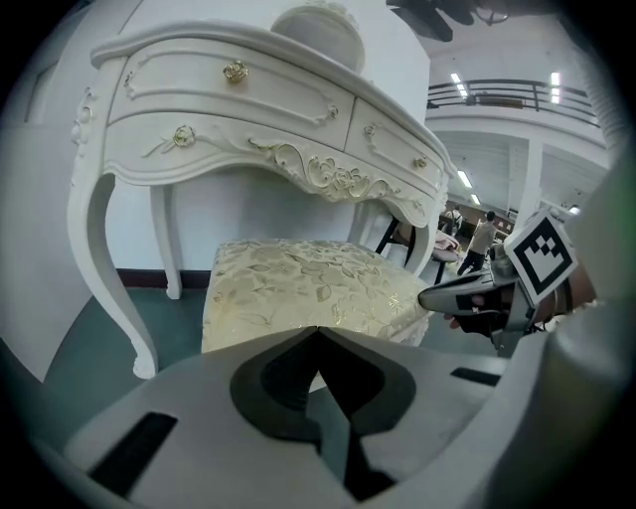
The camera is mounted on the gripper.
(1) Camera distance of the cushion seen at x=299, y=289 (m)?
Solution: Roughly 0.151 m.
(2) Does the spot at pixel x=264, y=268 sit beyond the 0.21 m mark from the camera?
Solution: nope
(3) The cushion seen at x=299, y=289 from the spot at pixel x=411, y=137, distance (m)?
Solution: They're about 0.408 m apart.
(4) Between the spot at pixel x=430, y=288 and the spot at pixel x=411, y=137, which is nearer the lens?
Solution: It's the spot at pixel x=430, y=288.
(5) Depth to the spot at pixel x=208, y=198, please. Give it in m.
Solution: About 0.492 m from the camera.
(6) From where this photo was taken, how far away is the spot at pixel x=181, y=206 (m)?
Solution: I'd estimate 0.453 m.
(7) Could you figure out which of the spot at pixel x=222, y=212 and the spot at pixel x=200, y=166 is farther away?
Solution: The spot at pixel x=222, y=212, by depth.
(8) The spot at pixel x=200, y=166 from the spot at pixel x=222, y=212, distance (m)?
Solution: roughly 0.469 m
